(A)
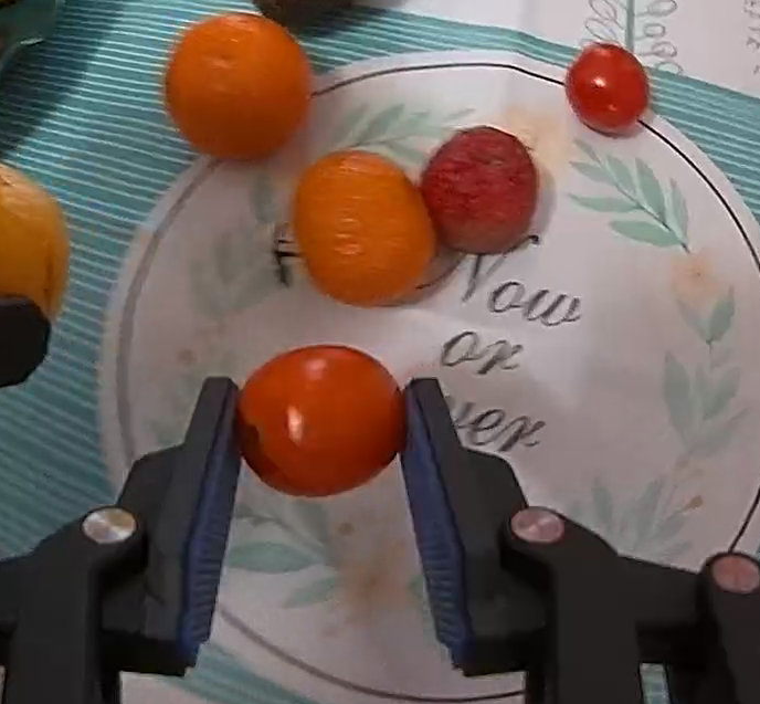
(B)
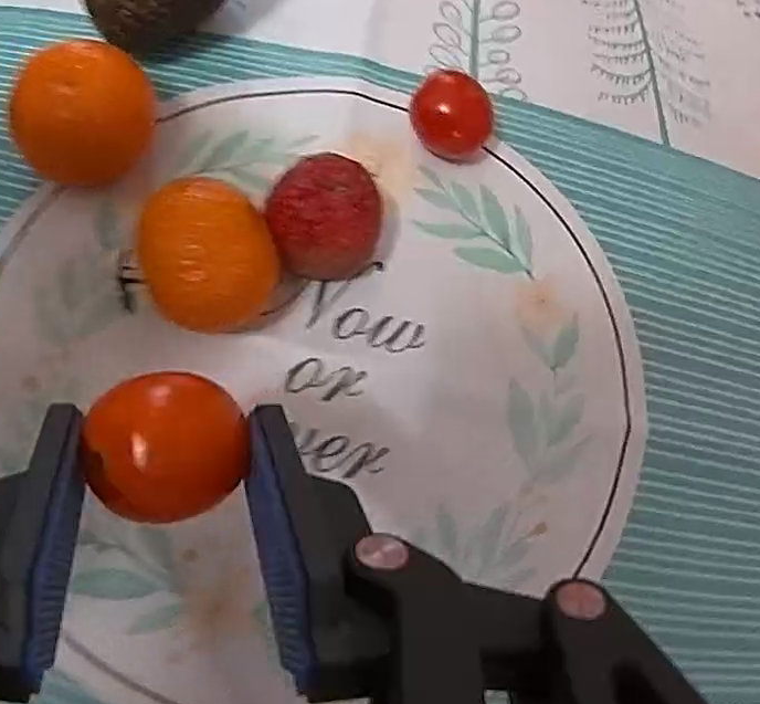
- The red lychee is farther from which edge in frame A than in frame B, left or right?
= left
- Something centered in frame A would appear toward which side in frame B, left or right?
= left
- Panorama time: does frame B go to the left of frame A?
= no
